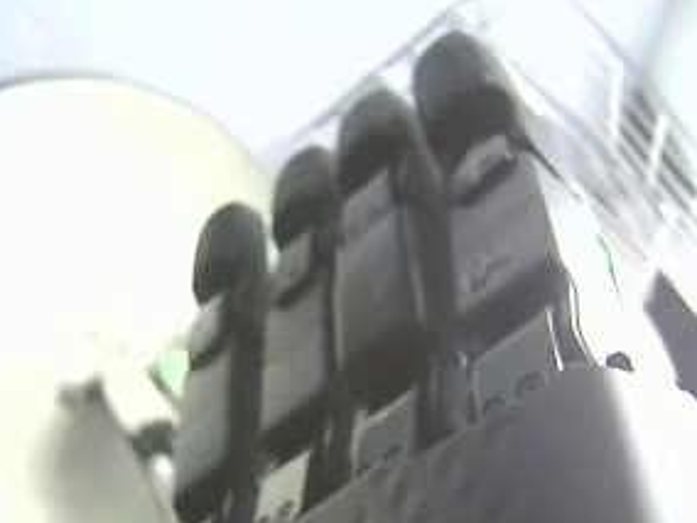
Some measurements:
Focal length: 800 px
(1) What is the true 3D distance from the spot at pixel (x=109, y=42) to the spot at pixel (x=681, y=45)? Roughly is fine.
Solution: ~41 centimeters
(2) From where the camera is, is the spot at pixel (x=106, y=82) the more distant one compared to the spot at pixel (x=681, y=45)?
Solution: no
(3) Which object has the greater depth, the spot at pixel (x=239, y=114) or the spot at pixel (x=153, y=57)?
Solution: the spot at pixel (x=239, y=114)
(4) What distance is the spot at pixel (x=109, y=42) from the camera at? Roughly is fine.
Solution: ~28 centimeters
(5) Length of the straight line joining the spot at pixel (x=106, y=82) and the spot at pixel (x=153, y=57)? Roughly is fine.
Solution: ~2 centimeters
